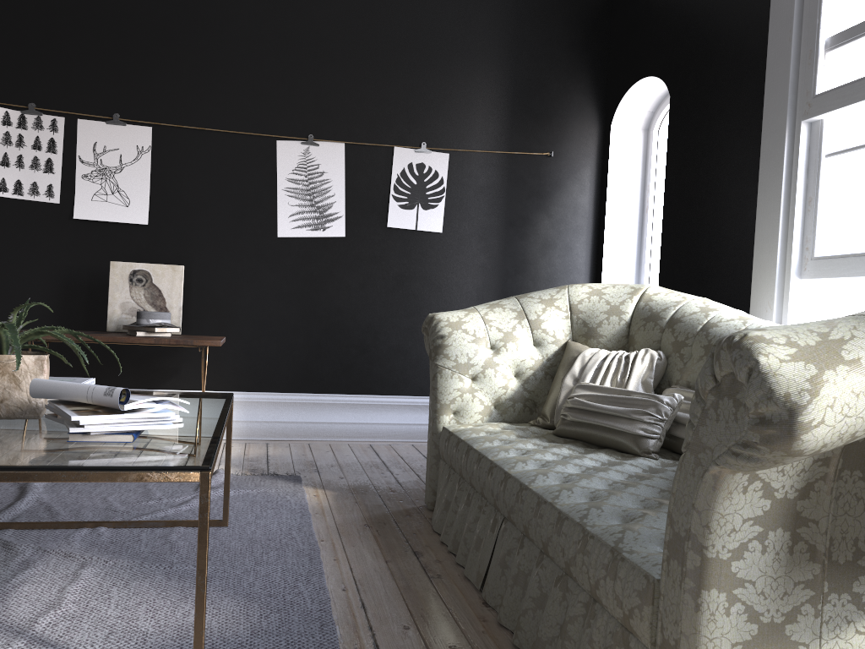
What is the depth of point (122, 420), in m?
2.062
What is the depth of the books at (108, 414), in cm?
203.9
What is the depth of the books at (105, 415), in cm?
204.8
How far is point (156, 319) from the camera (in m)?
4.423
